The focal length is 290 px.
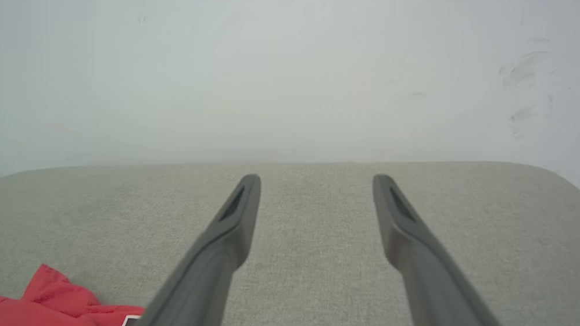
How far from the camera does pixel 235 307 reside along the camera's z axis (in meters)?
0.260

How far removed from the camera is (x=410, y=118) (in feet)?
1.914

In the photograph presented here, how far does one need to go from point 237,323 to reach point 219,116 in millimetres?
501

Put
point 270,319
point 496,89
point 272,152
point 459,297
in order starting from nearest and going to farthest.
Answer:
point 459,297 → point 270,319 → point 496,89 → point 272,152

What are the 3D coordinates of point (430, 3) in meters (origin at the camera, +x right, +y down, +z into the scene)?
(0.247, -0.283, 0.481)

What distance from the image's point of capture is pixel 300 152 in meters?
0.673

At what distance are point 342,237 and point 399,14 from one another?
421 millimetres

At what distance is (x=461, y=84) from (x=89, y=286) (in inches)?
25.83

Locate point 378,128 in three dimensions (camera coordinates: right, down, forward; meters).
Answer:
(0.193, -0.077, 0.607)

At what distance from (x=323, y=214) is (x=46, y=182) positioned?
1.761 ft

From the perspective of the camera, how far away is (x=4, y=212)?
0.470m

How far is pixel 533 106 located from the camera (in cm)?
52.0

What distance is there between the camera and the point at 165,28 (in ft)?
1.956

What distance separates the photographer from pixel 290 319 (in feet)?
0.800

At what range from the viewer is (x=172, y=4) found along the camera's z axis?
571mm

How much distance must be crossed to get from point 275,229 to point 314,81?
35.6cm

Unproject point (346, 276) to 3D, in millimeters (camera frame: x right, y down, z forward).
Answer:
(55, 111, 273)

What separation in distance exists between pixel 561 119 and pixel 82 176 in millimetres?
950

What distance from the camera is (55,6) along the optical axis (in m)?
0.620

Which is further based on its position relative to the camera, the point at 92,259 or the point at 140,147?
the point at 140,147

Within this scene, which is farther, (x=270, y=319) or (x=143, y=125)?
(x=143, y=125)

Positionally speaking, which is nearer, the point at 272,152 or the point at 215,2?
the point at 215,2

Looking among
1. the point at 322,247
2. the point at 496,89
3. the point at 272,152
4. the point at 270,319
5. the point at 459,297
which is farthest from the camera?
the point at 272,152
